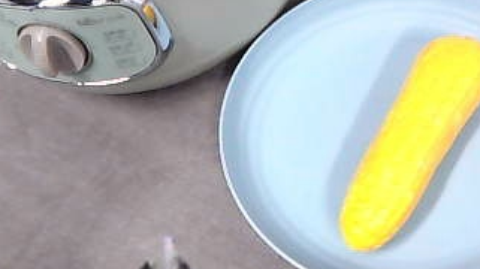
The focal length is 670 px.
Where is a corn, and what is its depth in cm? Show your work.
Pixel: (450, 75)
Endpoints: (345, 243), (474, 39)
Size in pixels = √((474 − 345)² + (243 − 39)²) = 241 px
True size ≈ 13.1 cm
Distance from the camera = focal length × true size / size in pixels = 670 × 13.1 / 241 = 36.4 cm
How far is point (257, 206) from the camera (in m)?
0.38
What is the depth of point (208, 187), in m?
0.41
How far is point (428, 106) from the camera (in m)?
0.35
